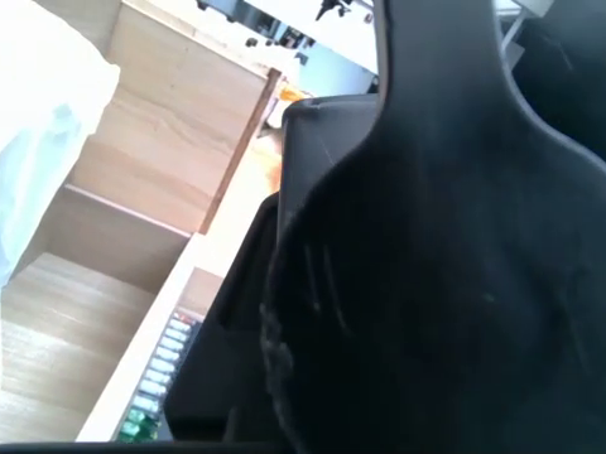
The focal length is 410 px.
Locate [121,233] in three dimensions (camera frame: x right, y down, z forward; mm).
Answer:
(-322, 12, 751)

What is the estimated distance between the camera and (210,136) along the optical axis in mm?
714

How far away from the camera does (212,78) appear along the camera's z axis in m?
0.678

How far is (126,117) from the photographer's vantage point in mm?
692

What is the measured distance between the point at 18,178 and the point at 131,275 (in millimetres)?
420

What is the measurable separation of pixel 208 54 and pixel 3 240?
16.26 inches

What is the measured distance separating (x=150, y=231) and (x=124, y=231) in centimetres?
4.6

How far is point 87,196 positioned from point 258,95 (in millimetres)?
341

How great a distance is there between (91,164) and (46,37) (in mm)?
417

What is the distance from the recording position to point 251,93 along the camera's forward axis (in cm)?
69.2

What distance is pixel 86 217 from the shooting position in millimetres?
739

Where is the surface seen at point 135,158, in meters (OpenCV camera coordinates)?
(-0.284, -0.118, 0.718)

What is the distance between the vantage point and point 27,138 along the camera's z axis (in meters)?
0.372

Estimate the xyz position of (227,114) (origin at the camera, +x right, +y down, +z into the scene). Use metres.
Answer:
(-0.125, -0.191, 0.702)

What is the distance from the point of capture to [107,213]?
0.737 m

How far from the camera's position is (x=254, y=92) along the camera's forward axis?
691 mm

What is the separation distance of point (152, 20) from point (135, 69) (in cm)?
7.9

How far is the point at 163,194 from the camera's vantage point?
743mm
